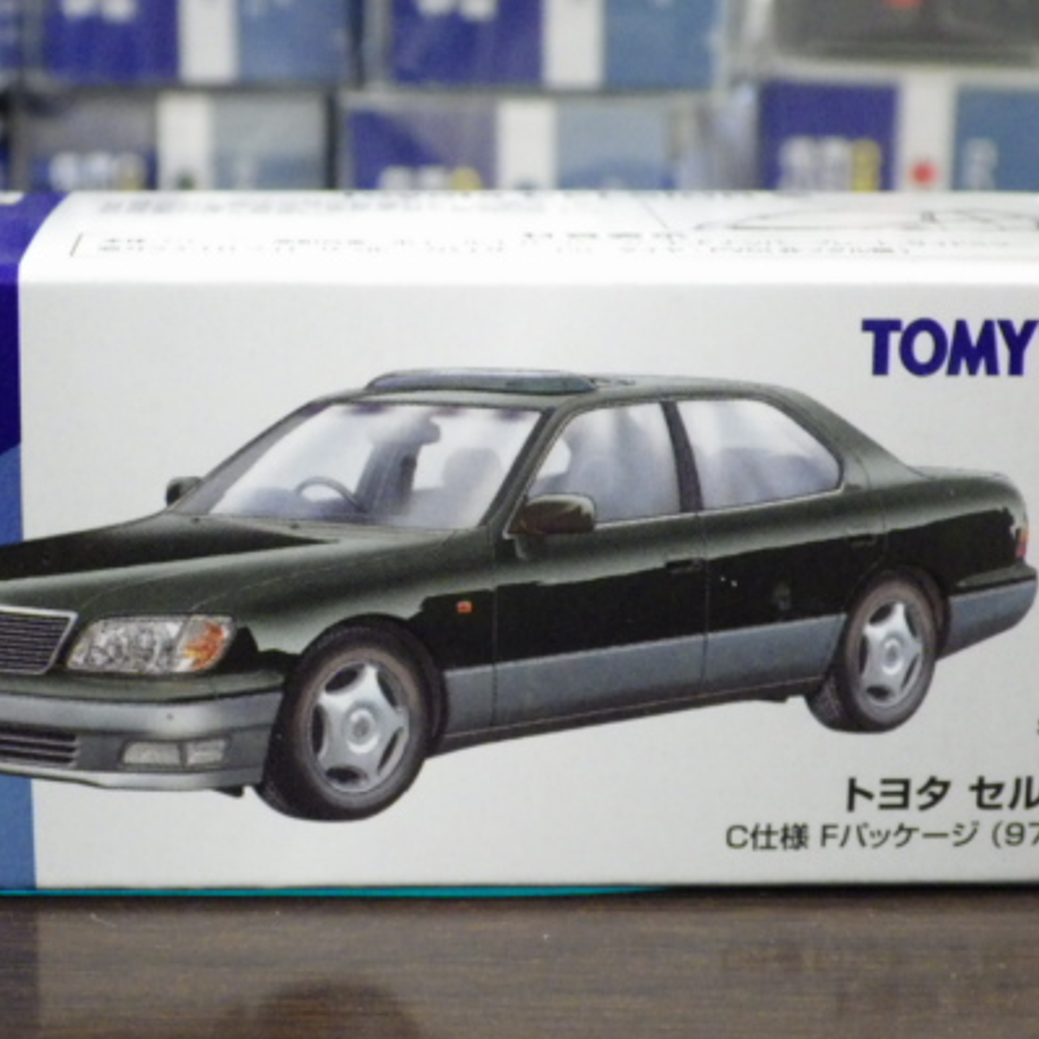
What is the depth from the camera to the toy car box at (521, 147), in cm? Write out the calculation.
Edge pixels: (340, 142), (754, 142)
True span parallel to the image plane ~ 5.7 cm
Span in pixels = 754 - 340 = 414 px
Focal length ~ 2840 px
Depth = focal length * true span / span in pixels = 2840 * 5.7 / 414 = 39.1 cm
